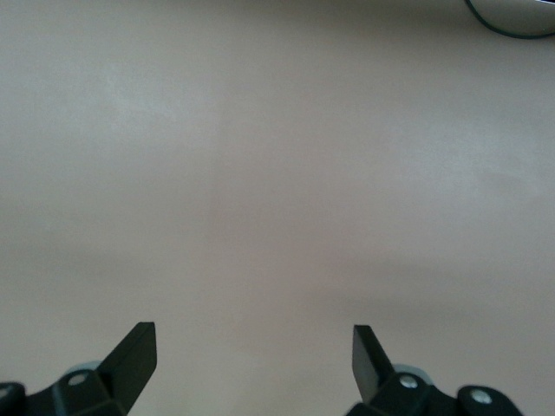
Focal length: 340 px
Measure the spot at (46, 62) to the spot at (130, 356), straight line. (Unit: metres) About 0.619 m
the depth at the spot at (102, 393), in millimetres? About 103 mm
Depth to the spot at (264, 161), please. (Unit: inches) About 22.7 in
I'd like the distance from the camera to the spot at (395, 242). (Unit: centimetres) About 59.9 cm
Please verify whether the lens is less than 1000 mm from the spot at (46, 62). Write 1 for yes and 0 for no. 1
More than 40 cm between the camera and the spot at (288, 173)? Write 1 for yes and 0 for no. 1
